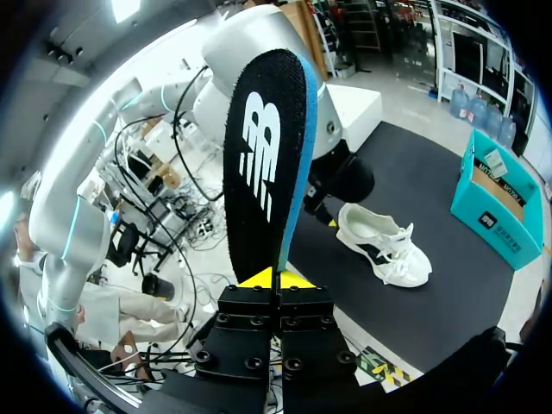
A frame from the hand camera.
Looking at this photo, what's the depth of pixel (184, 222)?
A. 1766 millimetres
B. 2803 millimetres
A. 1766 millimetres
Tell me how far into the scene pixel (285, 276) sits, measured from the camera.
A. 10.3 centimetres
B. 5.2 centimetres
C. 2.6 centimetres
A. 10.3 centimetres
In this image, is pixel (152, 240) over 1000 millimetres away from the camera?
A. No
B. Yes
B. Yes
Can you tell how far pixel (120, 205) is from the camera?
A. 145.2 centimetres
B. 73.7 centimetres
A. 145.2 centimetres
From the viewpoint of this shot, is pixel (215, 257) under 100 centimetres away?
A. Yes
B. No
B. No
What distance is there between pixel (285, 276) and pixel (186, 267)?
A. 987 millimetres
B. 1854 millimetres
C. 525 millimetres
B. 1854 millimetres
